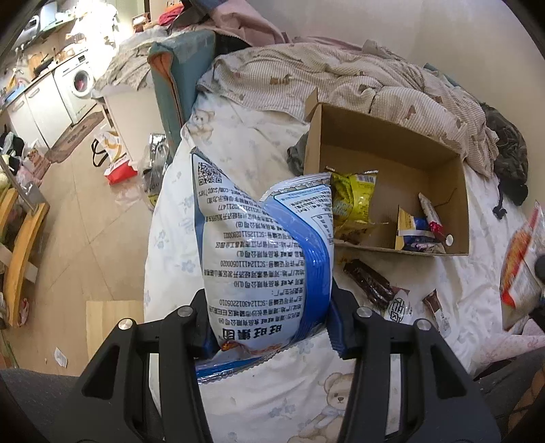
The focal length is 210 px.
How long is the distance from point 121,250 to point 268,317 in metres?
0.942

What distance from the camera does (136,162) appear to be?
2.681 feet

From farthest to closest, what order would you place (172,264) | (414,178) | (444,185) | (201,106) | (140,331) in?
(201,106) > (414,178) > (444,185) > (172,264) > (140,331)

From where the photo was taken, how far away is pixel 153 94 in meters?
0.550

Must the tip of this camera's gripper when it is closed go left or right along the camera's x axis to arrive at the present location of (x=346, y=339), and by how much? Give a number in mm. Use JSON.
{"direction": "right", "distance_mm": 27}

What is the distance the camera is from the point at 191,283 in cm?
25.5

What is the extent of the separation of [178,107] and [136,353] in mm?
529

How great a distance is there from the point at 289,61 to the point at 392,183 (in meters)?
0.535

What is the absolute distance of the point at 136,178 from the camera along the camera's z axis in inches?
36.36

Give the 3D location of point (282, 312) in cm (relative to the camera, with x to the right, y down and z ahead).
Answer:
(0.3, 3.5, 7.3)

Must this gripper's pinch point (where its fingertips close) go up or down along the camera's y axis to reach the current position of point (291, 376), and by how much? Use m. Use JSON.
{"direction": "down", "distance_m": 0.153}

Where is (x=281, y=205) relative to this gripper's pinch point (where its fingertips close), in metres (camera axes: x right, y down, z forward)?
(0.004, -0.041, -0.028)

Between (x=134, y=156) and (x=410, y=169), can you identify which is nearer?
(x=410, y=169)

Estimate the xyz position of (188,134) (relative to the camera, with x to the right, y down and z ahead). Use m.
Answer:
(-0.196, -0.191, 0.424)

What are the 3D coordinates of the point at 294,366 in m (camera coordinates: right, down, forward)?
(0.025, 0.177, 0.206)

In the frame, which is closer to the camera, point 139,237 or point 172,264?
point 172,264

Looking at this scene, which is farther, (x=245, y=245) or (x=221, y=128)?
(x=221, y=128)

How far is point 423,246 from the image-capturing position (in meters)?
0.279

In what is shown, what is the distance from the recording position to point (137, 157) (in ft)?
2.641

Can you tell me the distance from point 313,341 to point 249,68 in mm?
728

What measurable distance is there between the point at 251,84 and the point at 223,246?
66.1cm

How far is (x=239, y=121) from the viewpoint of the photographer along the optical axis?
47.4 centimetres

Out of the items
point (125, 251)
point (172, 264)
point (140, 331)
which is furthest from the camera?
point (125, 251)

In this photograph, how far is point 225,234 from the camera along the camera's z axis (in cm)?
6.9

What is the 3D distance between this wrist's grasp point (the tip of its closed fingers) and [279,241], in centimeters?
6.0

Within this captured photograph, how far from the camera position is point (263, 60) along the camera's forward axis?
55.4 cm

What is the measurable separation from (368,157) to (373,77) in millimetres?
401
